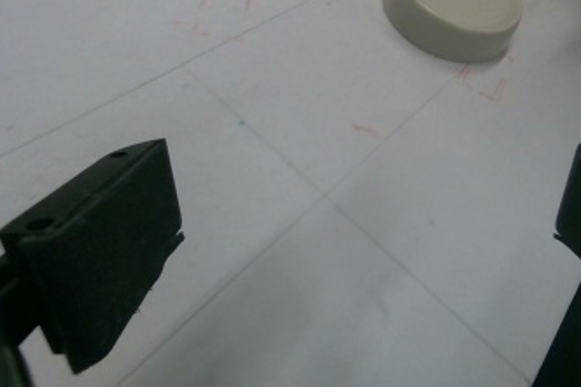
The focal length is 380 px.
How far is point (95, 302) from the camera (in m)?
0.061
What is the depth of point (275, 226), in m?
0.150
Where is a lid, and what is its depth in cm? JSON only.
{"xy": [454, 13], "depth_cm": 21.2}
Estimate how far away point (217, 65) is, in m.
0.182
